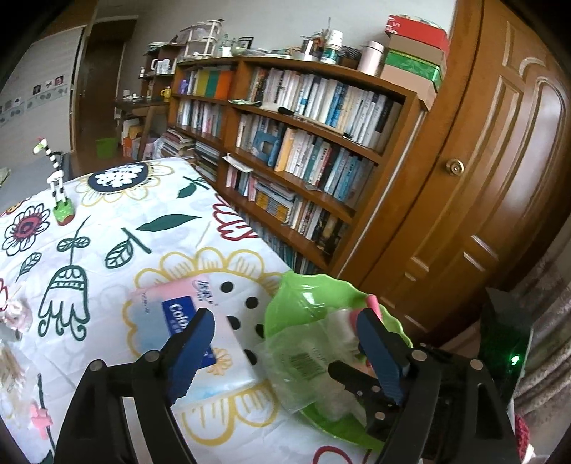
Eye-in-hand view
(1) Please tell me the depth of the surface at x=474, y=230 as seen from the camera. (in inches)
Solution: Approximately 25.8 in.
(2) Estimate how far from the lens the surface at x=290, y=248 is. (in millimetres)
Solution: Approximately 1129 mm.
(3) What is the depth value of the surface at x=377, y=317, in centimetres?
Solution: Approximately 10.3 cm.
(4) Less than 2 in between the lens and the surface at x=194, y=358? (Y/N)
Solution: N.
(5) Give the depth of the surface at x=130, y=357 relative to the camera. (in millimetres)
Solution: Approximately 168 mm.
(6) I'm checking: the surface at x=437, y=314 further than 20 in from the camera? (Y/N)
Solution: Y.
